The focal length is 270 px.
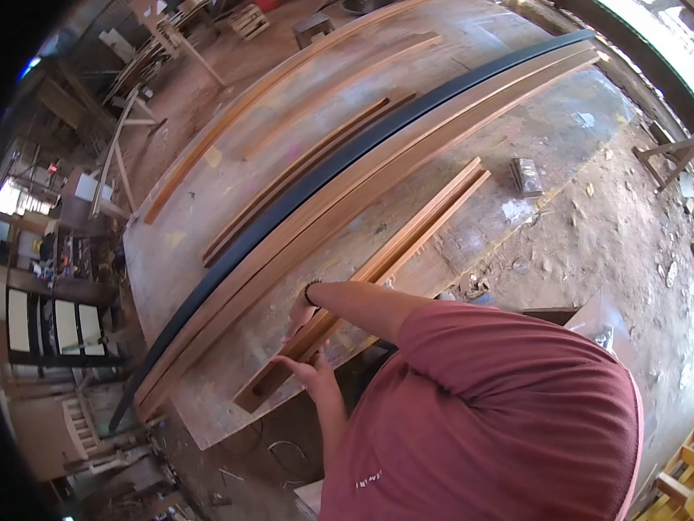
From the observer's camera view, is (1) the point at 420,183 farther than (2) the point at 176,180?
No

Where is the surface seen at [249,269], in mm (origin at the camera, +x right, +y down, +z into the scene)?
(-296, 26, 772)

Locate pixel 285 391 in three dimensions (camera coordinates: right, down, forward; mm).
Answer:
(-191, 380, 705)

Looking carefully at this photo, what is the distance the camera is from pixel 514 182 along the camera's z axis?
2.016 ft

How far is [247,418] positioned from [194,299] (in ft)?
1.43

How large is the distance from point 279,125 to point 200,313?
719mm

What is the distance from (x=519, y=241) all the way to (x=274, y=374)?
1.41m

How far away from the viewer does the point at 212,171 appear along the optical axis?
94.9 centimetres

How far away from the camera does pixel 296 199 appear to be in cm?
77.0

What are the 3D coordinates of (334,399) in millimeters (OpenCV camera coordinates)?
(-33, 293, 513)

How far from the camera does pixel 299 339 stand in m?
0.60

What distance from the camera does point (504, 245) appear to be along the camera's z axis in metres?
1.32

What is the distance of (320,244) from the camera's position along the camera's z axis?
0.74 metres

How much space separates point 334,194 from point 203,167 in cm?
65.7

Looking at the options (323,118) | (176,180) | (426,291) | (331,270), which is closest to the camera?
(426,291)

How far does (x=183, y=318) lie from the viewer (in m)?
0.82

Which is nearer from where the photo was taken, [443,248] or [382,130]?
[443,248]

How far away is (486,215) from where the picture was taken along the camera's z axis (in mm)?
634

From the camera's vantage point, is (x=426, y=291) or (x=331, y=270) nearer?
(x=426, y=291)

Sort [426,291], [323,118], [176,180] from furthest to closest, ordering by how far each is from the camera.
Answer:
[176,180]
[323,118]
[426,291]

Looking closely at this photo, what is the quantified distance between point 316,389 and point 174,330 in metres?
0.66

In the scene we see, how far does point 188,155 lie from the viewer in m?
0.97

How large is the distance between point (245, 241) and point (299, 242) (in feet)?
0.62
